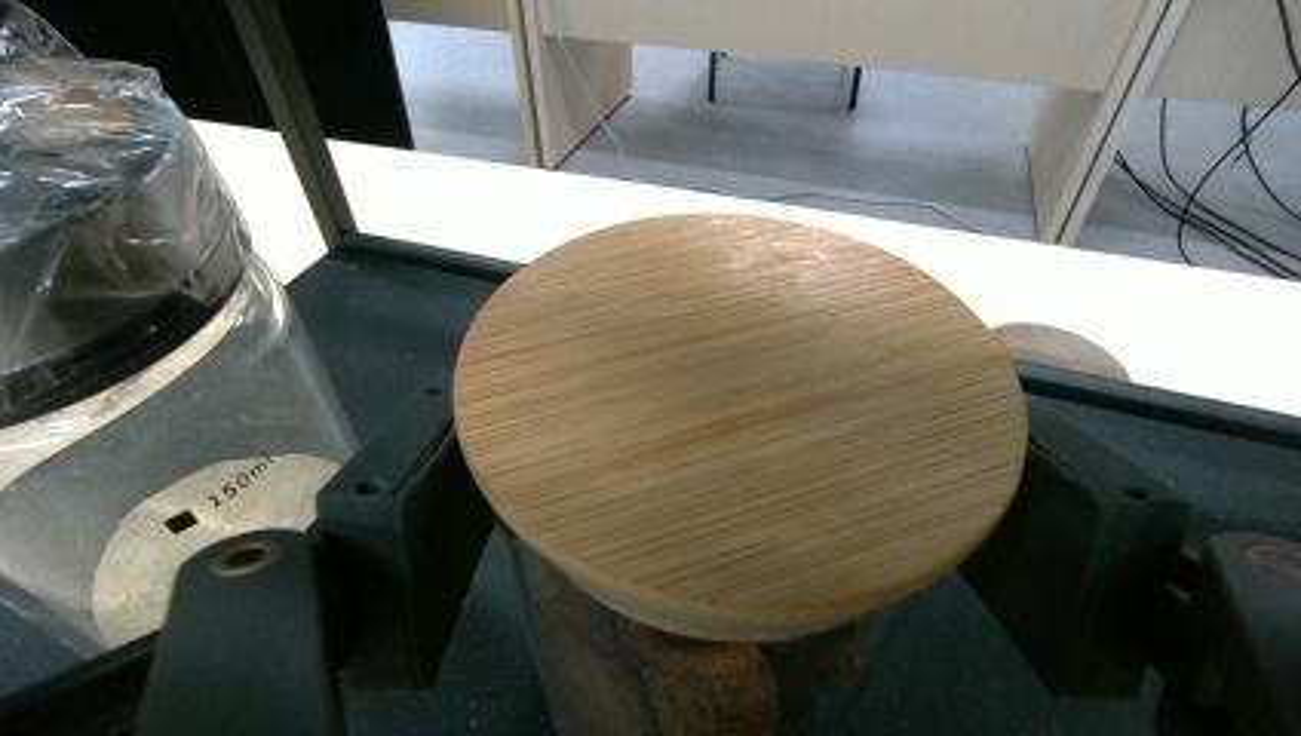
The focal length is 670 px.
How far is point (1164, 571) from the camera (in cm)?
6.5
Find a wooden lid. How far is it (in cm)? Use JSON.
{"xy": [737, 403], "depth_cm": 6.5}
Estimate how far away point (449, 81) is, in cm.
210.2
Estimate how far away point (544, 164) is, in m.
1.660
